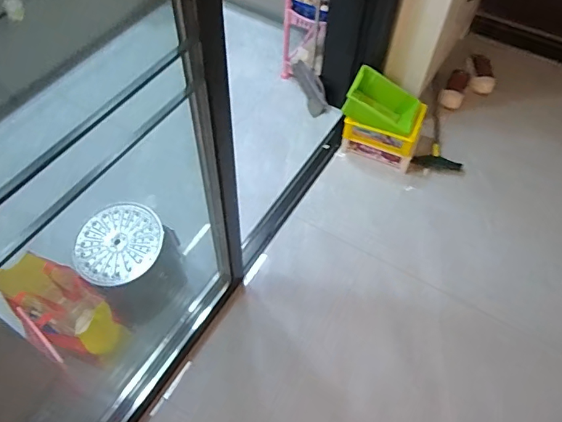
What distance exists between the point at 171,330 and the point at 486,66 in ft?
6.12

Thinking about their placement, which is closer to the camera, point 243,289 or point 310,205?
point 243,289

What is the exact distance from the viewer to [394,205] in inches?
76.28

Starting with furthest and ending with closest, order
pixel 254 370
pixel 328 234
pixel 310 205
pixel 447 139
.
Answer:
1. pixel 447 139
2. pixel 310 205
3. pixel 328 234
4. pixel 254 370

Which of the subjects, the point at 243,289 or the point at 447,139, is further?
the point at 447,139

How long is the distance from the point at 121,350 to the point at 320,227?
804 millimetres

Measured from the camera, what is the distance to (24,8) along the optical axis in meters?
2.03

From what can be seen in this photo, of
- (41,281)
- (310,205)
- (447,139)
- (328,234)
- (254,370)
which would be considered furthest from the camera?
(447,139)

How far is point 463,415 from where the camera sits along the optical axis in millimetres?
1488

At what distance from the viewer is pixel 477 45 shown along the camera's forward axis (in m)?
2.60

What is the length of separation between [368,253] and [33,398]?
1205mm

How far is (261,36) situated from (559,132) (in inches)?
64.39

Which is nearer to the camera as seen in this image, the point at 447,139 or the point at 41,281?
the point at 41,281

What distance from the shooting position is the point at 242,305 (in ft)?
5.26

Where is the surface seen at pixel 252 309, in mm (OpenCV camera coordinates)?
(-107, 368, 1713)

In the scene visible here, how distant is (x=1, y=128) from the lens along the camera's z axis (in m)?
2.03

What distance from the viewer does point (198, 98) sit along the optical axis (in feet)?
3.03

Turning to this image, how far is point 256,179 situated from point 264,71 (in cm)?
76.0

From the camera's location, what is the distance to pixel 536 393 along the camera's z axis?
149.0 centimetres

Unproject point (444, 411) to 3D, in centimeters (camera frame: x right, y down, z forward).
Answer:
(53.4, 65.4, 149.3)

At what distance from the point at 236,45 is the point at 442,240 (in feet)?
4.97

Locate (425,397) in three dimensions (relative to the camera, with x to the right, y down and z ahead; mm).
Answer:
(475, 613, 1504)

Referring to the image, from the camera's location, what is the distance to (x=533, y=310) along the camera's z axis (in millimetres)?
1661
